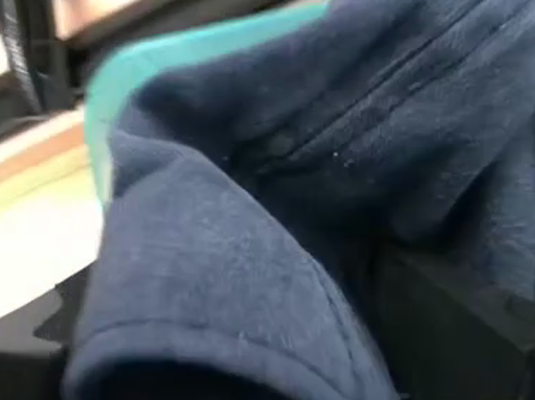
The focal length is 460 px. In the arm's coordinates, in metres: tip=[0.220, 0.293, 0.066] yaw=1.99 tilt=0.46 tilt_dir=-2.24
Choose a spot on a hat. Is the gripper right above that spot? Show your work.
Hat: pixel (203, 286)
Going straight down, the gripper lands at: (276, 256)
Offset right in the image ≈ -0.004 m
Offset up in the image ≈ 0.001 m
Image right, in the arm's axes = (cos(yaw), sin(yaw)) = (cos(1.99), sin(1.99)) = (-0.407, 0.913)
Image up, in the arm's axes = (-sin(yaw), cos(yaw)) = (-0.913, -0.407)
Move = offset right × image right + offset up × image up = -0.004 × (-0.407, 0.913) + 0.001 × (-0.913, -0.407) = (0.001, -0.004) m
Goal = tip + move = (0.220, 0.293) + (0.001, -0.004) = (0.221, 0.289) m
Length of the move = √(0.001² + (-0.004)²) = 0.004 m
Lined up (within 0.02 m)? 0.004 < 0.02, so yes
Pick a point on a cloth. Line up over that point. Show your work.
Cloth: pixel (245, 243)
Going straight down, the gripper lands at: (276, 256)
Offset right in the image ≈ 0.001 m
Offset up in the image ≈ 0.006 m
Image right, in the arm's axes = (cos(yaw), sin(yaw)) = (cos(1.99), sin(1.99)) = (-0.407, 0.913)
Image up, in the arm's axes = (-sin(yaw), cos(yaw)) = (-0.913, -0.407)
Move = offset right × image right + offset up × image up = 0.001 × (-0.407, 0.913) + 0.006 × (-0.913, -0.407) = (-0.006, -0.002) m
Goal = tip + move = (0.220, 0.293) + (-0.006, -0.002) = (0.214, 0.291) m
Length of the move = √((-0.006)² + (-0.002)²) = 0.006 m
Lined up already (within 0.02 m)? 0.006 < 0.02, so yes
